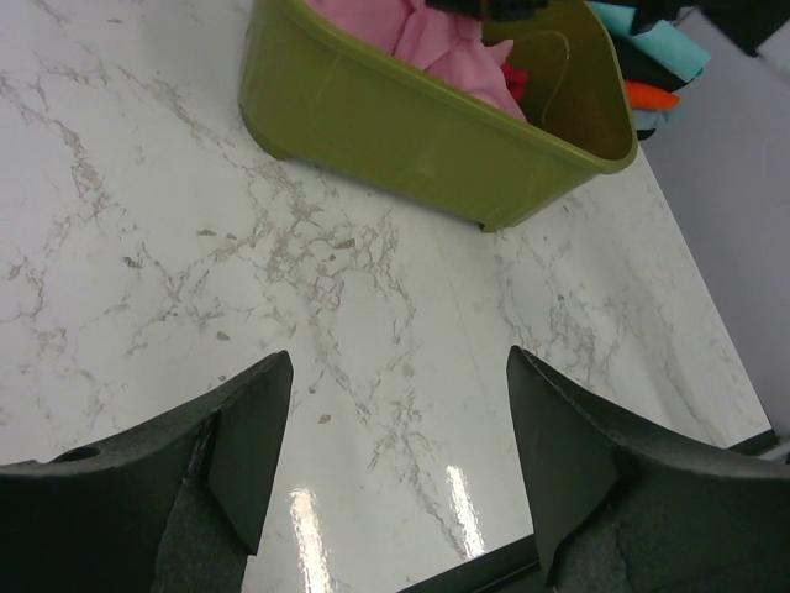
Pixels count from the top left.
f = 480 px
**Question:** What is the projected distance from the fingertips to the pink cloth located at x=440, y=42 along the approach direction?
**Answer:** ~39.6 cm

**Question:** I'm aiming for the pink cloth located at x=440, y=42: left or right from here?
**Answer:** right

